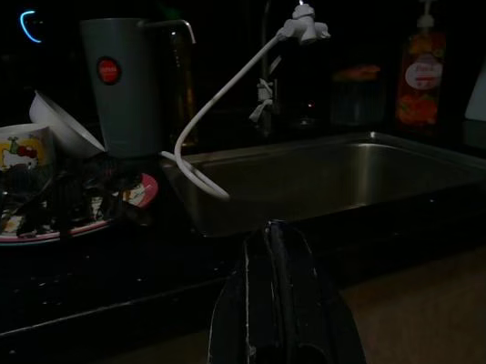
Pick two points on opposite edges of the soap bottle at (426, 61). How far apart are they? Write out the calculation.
Physical span ≈ 8.3 cm
Edge pixels: (402, 58), (442, 63)
Apparent span = √((442 − 402)² + (63 − 58)²) = 40 px
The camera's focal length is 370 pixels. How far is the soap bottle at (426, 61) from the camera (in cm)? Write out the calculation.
Distance from the camera = focal length × physical span ÷ apparent span = 370 × 8.3 ÷ 40 = 76.8 cm
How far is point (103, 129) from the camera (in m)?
0.656
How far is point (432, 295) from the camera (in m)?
0.436
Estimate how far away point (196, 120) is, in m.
0.663
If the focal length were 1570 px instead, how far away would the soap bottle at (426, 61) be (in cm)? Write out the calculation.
Distance from the camera = focal length × physical span ÷ apparent span = 1570 × 8.3 ÷ 40 = 325.8 cm
